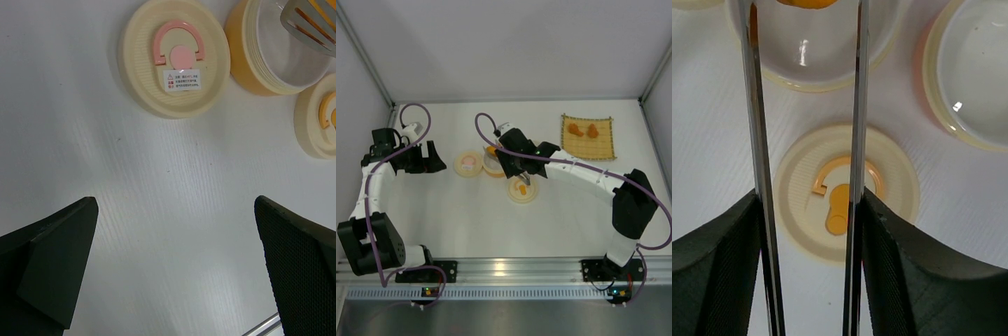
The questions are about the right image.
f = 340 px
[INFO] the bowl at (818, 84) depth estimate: 21.6 cm
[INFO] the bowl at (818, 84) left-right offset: Right 0.4 cm
